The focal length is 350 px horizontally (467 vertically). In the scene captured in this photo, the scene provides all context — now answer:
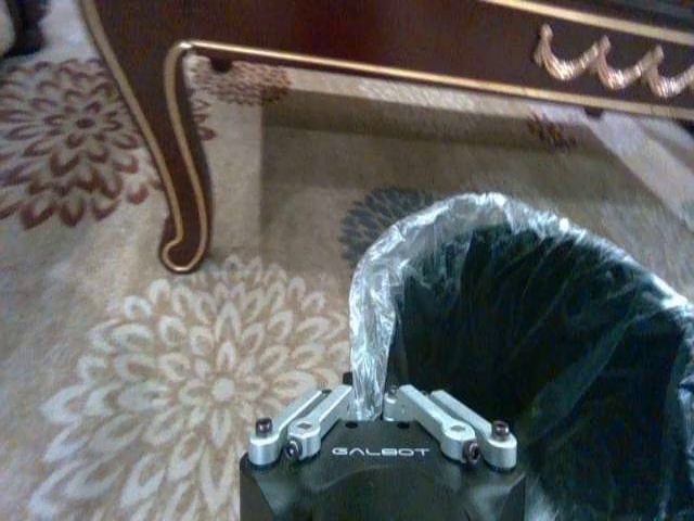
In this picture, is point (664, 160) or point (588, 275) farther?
point (664, 160)

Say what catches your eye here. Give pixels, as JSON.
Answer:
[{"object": "trash bin", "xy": [530, 326]}]

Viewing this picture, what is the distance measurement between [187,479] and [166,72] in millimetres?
399

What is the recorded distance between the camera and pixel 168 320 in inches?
22.62

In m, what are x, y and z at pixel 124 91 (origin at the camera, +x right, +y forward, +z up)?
(-0.300, 0.461, 0.168)

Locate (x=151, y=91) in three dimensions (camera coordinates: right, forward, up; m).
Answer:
(-0.267, 0.467, 0.170)

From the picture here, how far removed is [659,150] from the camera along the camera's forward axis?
139.4 cm

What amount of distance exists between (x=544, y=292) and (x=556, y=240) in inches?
1.20

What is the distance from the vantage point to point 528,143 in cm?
120.8

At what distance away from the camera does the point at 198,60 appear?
1.118 meters

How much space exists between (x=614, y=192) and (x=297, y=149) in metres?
1.001

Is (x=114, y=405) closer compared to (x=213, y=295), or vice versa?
(x=114, y=405)

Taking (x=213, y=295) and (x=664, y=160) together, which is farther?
(x=664, y=160)

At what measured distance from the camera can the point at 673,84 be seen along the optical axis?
612 mm

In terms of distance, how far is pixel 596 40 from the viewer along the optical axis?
0.545m

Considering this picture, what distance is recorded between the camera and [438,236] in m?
0.226

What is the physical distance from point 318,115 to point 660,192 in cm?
115.9

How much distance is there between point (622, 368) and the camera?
0.231 meters
